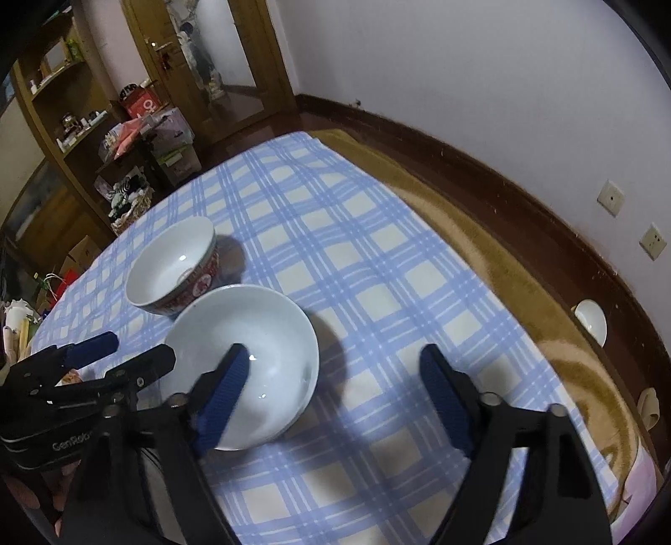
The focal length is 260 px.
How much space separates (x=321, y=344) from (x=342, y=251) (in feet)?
0.30

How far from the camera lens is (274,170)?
340 mm

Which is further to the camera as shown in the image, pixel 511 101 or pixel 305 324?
pixel 511 101

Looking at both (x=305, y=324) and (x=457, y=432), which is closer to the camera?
(x=457, y=432)

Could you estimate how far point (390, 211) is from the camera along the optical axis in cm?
26.8

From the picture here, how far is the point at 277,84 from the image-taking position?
1541 millimetres

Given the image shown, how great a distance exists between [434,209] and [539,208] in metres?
0.77

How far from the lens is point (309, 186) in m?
0.31

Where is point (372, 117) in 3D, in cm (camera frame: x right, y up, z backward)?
(20.7, 88.6, -122.1)

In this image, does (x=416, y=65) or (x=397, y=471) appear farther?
(x=416, y=65)

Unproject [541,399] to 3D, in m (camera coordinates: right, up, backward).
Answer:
(0.161, -0.095, -0.137)

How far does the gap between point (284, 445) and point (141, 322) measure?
222 mm

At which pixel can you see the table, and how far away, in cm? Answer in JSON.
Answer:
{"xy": [482, 260], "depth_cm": 22.0}

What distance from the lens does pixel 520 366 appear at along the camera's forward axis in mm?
157

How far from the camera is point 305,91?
1.62 metres

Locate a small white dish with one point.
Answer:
[591, 323]

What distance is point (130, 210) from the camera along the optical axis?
961 mm

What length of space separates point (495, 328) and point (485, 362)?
3.2 cm

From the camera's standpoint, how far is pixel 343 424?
157 millimetres
